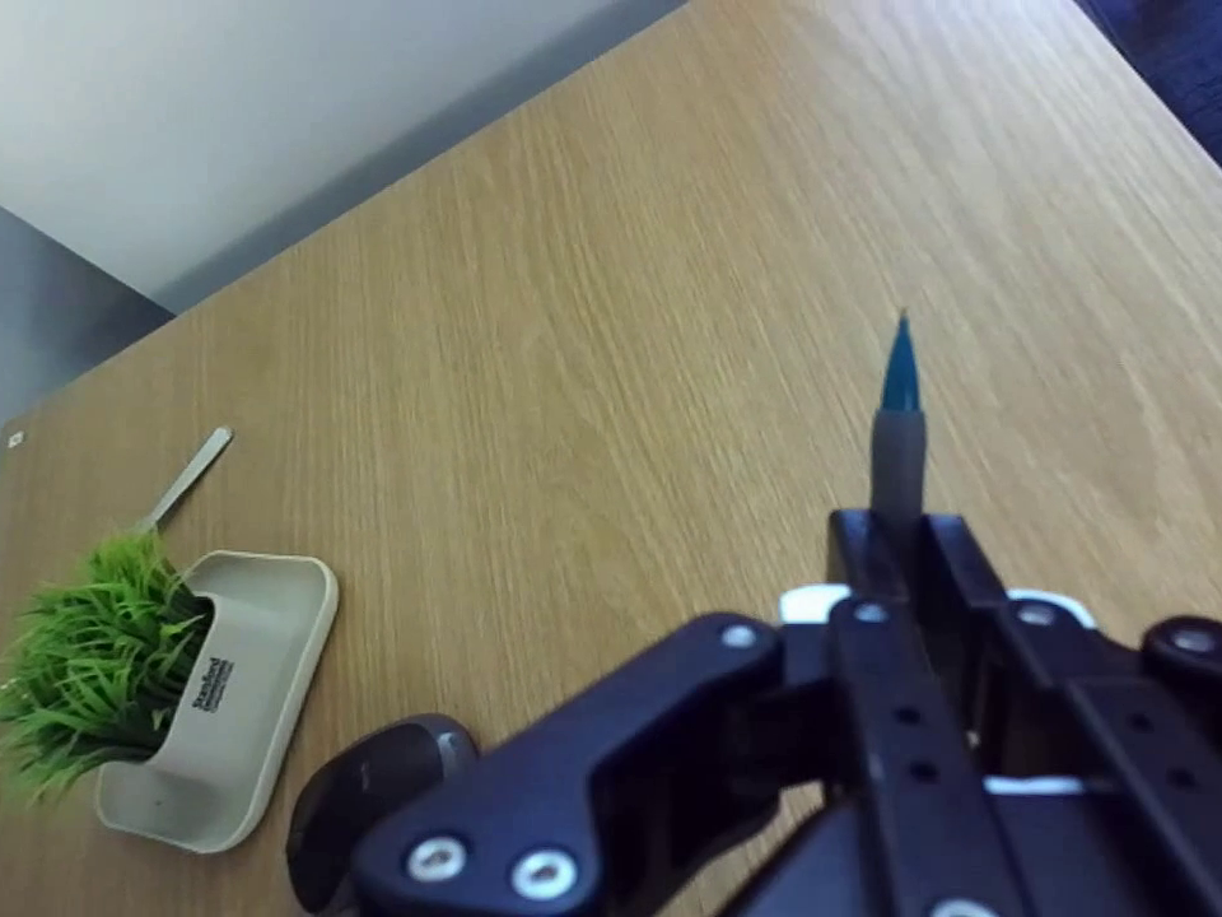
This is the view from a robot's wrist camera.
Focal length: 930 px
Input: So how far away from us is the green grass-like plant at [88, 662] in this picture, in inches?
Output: Maybe 15.2 in.
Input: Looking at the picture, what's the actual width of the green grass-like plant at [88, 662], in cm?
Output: The green grass-like plant at [88, 662]: about 8.1 cm.
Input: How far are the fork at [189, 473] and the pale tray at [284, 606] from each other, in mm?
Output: Estimated: 144 mm.
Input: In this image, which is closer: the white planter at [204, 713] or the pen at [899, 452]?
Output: The pen, by the look of it.
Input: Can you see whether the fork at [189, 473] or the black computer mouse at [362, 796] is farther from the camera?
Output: Probably the fork.
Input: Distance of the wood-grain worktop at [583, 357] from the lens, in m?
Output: Depth: 0.457 m.
